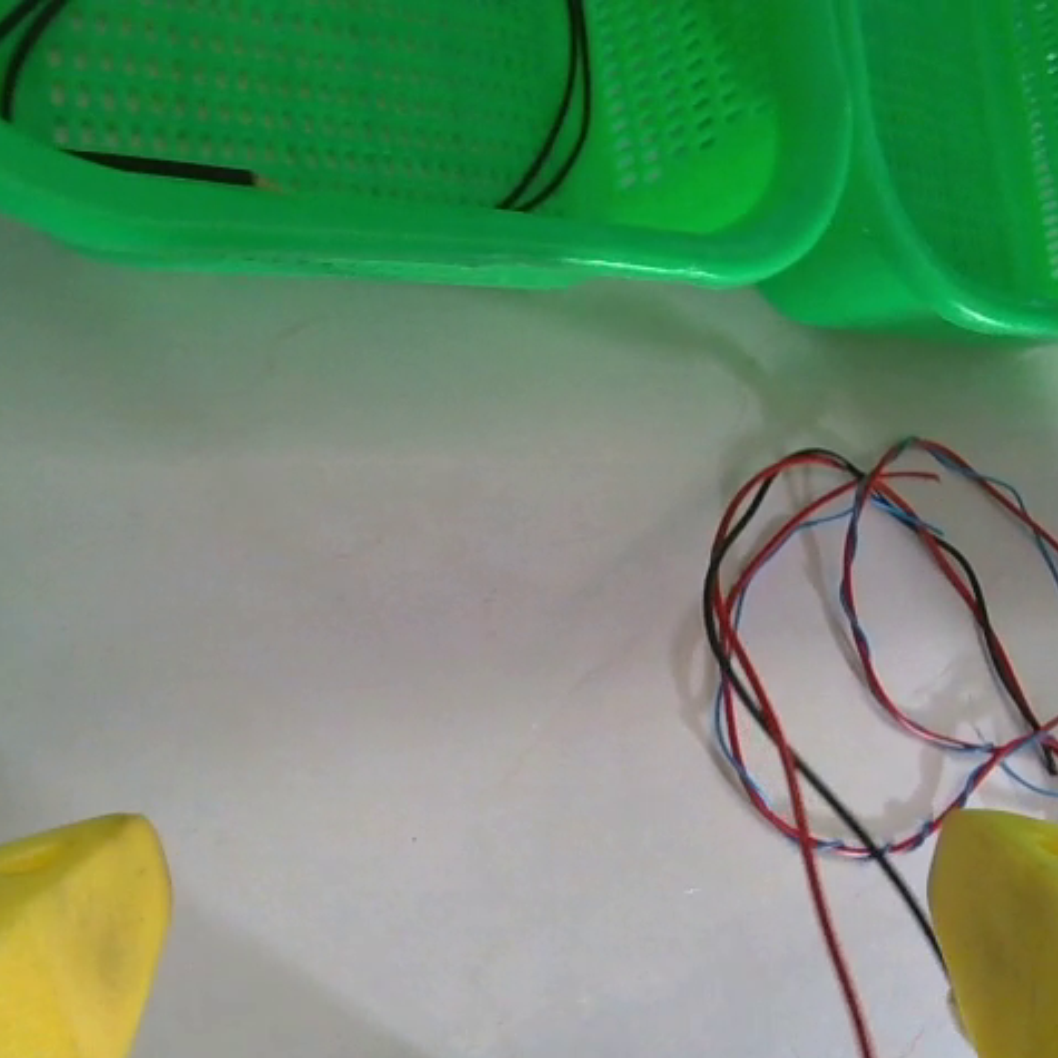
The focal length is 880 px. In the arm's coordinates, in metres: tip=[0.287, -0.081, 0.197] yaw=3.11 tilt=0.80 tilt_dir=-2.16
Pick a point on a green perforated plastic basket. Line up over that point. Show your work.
Green perforated plastic basket: at (390, 116)
Where the gripper would land: (249, 772)
Offset right in the picture ≈ 0.034 m
Offset up in the picture ≈ 0.218 m
Picture right, in the arm's axes = (cos(yaw), sin(yaw)) = (cos(3.11), sin(3.11)) = (-1.000, 0.032)
Picture up, in the arm's axes = (-sin(yaw), cos(yaw)) = (-0.032, -1.000)
Move = offset right × picture right + offset up × picture up = 0.034 × (-1.000, 0.032) + 0.218 × (-0.032, -1.000) = (-0.041, -0.217) m
Target = tip + move = (0.287, -0.081) + (-0.041, -0.217) = (0.246, -0.298) m
Length of the move = √((-0.041)² + (-0.217)²) = 0.221 m
Lined up before the move (within 0.02 m)? 0.221 ≥ 0.02, so no
